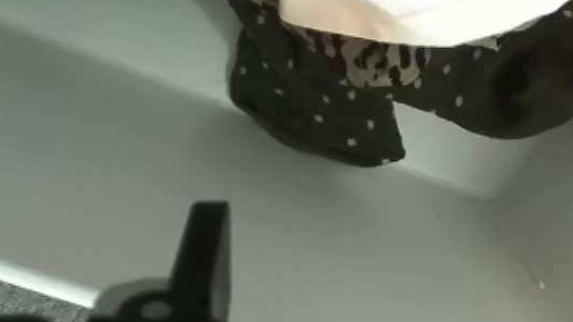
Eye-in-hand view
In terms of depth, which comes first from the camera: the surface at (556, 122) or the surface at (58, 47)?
surface at (556, 122)

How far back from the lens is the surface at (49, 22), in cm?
35.5

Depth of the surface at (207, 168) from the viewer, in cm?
32.8

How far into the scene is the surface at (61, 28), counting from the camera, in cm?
35.6

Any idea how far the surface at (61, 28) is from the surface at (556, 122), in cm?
21.5

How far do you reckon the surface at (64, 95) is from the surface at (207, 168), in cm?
6.6

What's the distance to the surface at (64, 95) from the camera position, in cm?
33.1

